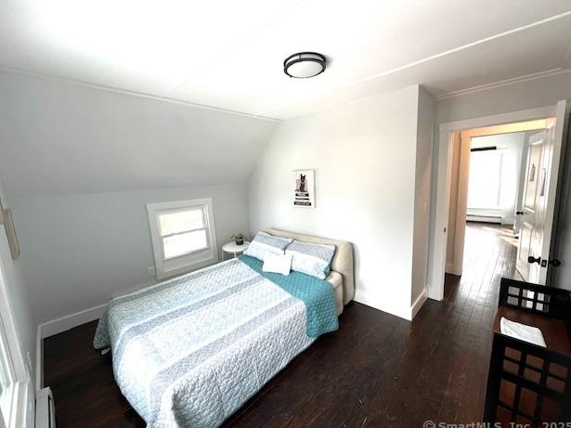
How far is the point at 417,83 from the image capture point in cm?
225

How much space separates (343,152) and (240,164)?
5.74ft

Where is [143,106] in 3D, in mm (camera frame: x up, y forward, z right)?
(1060, 2370, -1400)

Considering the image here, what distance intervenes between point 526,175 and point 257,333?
13.1ft

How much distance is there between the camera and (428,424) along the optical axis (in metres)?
1.58

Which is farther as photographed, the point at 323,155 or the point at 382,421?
the point at 323,155

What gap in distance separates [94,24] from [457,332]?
143 inches

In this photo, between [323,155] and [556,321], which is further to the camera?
[323,155]

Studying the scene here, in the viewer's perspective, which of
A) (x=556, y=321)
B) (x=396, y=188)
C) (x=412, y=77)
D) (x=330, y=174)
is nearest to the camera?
(x=556, y=321)

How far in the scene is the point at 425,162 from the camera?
2.63 meters

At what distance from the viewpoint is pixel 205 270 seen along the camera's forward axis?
9.75ft

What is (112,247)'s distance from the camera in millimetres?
3030

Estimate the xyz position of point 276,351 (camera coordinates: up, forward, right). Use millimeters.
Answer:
(-1083, 1907, -76)

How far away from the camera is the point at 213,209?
3.99m

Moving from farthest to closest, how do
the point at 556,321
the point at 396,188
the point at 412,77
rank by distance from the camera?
the point at 396,188 > the point at 412,77 > the point at 556,321

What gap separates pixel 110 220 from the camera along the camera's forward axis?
301 cm

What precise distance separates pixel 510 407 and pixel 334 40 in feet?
6.81

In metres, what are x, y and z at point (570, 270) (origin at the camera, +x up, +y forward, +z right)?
(-0.41, 1.77, 2.05)

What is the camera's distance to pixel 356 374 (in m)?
1.98

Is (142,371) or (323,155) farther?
(323,155)

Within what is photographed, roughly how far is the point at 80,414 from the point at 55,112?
7.81ft

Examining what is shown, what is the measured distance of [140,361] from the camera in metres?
1.60

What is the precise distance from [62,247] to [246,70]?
277 cm
